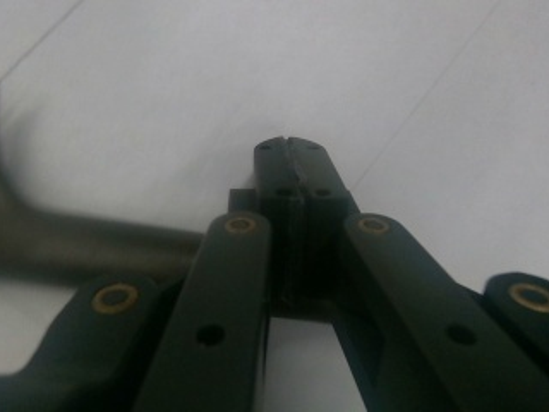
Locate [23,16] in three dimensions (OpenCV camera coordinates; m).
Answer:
(-0.066, -0.050, 0.095)

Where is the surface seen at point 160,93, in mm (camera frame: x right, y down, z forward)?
(-32, -31, 103)

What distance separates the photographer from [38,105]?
0.314 ft

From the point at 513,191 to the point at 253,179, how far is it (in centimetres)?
9.0

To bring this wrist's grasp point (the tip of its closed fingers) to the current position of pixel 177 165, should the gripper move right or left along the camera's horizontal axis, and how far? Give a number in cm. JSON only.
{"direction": "left", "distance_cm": 2.8}

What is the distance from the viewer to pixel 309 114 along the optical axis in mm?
113

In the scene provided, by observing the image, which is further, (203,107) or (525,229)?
(525,229)

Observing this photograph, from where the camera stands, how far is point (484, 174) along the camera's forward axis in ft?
0.416

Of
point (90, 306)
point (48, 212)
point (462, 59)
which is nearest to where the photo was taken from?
point (90, 306)

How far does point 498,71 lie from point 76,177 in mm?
138

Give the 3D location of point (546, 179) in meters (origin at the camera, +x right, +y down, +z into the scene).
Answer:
(0.095, -0.009, 0.132)

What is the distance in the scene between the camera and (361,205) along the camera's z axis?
0.382ft

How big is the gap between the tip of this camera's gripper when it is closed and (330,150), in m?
0.021

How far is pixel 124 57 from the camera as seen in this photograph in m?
0.101

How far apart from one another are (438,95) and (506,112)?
0.027 meters

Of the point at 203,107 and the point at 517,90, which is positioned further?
the point at 517,90

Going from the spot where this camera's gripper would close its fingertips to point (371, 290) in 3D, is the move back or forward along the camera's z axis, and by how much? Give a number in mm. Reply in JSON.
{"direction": "back", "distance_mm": 41}

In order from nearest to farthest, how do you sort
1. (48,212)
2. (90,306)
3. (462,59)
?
(90,306) → (48,212) → (462,59)

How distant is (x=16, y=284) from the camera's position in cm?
9.4

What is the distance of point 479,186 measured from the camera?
126mm

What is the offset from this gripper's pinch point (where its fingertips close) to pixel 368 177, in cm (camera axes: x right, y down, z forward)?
(2.8, -0.4, 0.9)

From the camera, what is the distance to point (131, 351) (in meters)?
0.053

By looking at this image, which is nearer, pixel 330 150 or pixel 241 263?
pixel 241 263

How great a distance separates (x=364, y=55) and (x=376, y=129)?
0.076ft

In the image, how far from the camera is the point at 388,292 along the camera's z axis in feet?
0.203

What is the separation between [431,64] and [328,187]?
0.225 ft

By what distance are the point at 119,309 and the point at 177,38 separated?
0.078m
